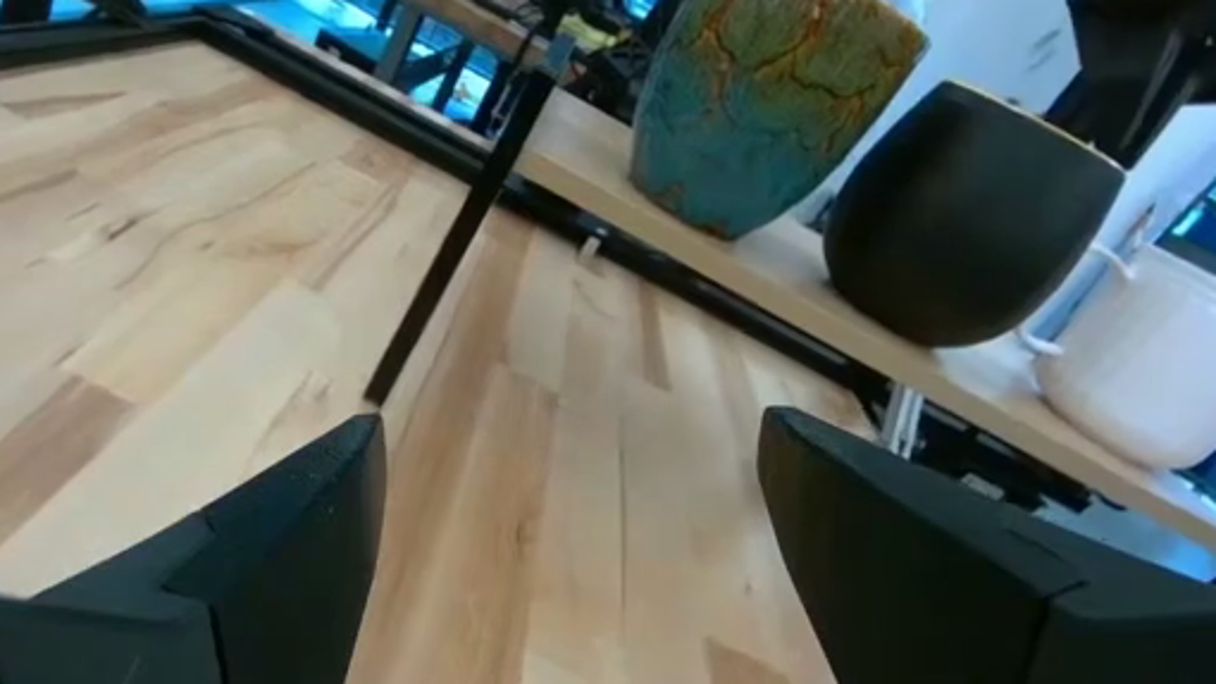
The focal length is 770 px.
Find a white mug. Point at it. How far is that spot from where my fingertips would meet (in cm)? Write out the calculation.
Where the fingertips would meet: at (570, 445), depth: about 11.0 cm
White mug: at (1145, 372), depth: about 36.3 cm
Forward = object depth - fingertip depth = 36.3 - 11.0 = 25.3 cm
Right of the fingertips: about 29.8 cm
Down from the fingertips: about 1.1 cm
Distance = sqrt(forward^2 + right^2 + down^2) = sqrt(25.3^2 + 29.8^2 + 1.1^2) = 39.1 cm
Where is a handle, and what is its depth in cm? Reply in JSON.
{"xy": [1045, 349], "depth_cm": 39.1}
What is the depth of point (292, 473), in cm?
8.4
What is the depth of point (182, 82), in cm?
61.9
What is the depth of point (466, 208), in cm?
34.7
